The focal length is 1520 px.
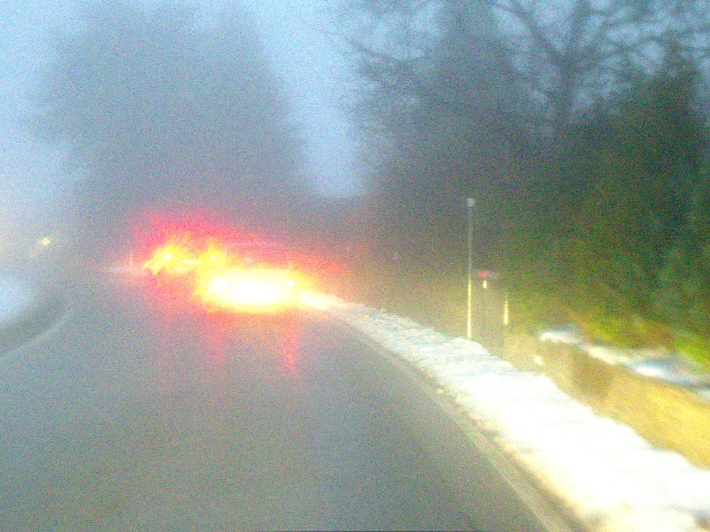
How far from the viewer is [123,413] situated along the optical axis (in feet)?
44.0

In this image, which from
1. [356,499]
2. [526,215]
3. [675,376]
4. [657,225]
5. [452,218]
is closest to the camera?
[356,499]

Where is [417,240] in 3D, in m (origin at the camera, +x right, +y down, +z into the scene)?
(1.08, -0.44, 26.05)

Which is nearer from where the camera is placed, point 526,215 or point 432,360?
point 526,215

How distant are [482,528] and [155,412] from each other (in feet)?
18.8

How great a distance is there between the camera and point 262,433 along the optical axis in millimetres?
12137

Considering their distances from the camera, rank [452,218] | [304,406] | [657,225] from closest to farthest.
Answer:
1. [657,225]
2. [304,406]
3. [452,218]

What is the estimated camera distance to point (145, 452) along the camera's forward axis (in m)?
10.9

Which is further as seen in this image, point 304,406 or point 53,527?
point 304,406

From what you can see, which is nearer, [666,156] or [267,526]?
[267,526]

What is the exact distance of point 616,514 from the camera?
8308 millimetres

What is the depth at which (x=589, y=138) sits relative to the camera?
54.1 feet

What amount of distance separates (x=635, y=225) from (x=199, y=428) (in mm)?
3851

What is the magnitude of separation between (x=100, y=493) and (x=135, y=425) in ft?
10.7

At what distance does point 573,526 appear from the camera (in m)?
8.28

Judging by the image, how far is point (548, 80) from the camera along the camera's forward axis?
15.9 m

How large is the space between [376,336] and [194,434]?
11861 millimetres

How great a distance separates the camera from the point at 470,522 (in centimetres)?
838

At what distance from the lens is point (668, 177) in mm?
12560

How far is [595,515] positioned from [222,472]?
8.99 feet

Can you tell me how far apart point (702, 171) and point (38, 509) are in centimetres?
590

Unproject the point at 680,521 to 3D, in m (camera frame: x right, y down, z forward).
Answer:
(1.65, 1.28, 7.69)

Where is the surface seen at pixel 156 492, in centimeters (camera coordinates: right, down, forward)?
(-119, 135, 911)
